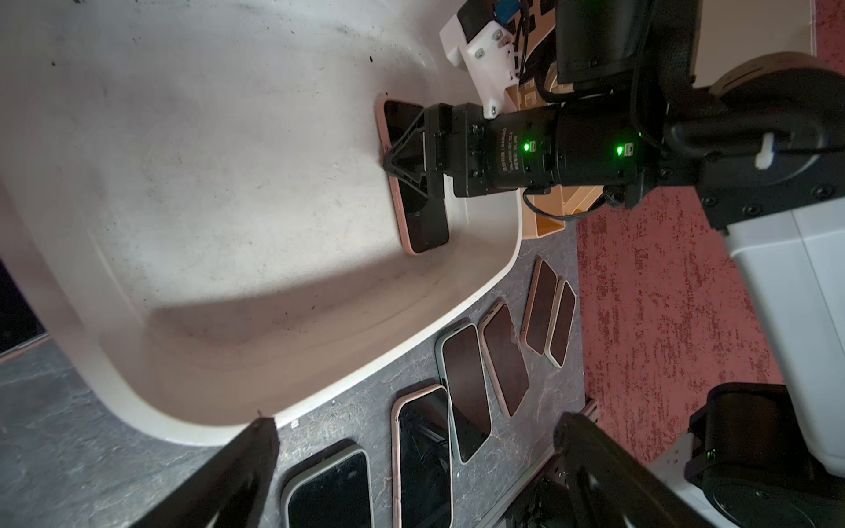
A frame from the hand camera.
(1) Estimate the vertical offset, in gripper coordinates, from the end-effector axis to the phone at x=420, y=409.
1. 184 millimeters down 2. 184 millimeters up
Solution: 1
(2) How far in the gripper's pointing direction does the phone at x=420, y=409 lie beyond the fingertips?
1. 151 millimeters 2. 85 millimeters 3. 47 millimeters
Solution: 1
